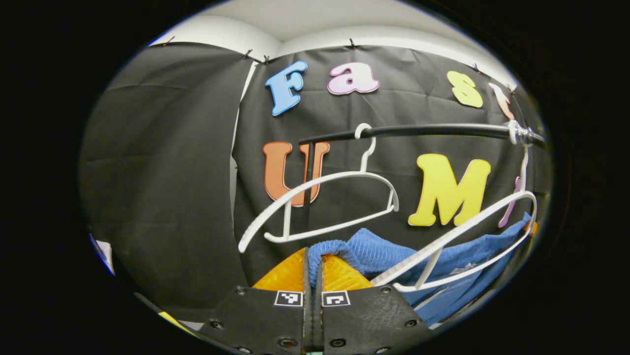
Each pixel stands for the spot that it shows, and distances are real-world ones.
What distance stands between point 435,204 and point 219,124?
3.106 feet

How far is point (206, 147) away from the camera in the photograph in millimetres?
565

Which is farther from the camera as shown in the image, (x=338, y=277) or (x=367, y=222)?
(x=367, y=222)

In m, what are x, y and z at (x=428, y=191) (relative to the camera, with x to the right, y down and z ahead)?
(0.376, 0.040, 0.418)

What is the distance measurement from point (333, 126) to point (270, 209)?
495mm

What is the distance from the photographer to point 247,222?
2.371 ft

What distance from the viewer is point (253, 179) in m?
0.68

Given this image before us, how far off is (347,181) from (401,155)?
21.4cm

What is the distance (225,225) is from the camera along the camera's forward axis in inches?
25.37

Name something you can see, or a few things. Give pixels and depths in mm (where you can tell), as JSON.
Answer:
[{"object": "white hanger", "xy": [462, 231]}, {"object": "black rail", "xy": [433, 129], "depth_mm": 139}, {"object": "blue ribbed garment", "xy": [389, 253]}, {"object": "black upright post", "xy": [310, 161], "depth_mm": 360}]

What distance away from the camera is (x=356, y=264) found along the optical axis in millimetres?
115

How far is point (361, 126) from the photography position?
8.69 inches

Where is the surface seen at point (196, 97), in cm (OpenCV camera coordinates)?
(-54.4, -43.2, 46.7)

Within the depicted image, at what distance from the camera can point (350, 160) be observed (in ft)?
1.74

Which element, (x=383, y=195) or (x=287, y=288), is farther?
(x=383, y=195)

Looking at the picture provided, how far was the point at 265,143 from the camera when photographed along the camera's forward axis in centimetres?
65.2

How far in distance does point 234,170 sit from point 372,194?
2.103 feet
